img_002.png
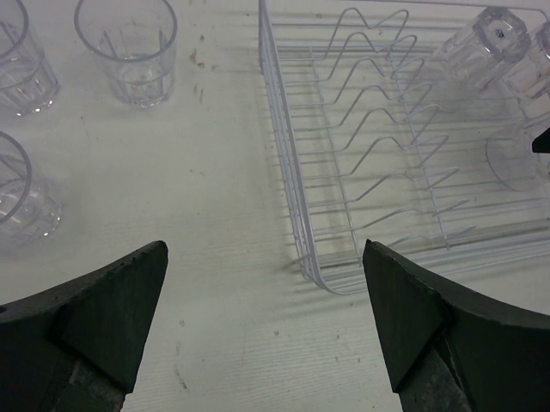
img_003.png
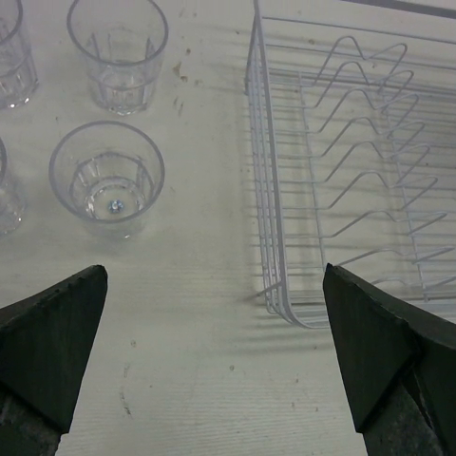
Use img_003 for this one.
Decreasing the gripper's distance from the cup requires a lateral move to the left.
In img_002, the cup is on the left.
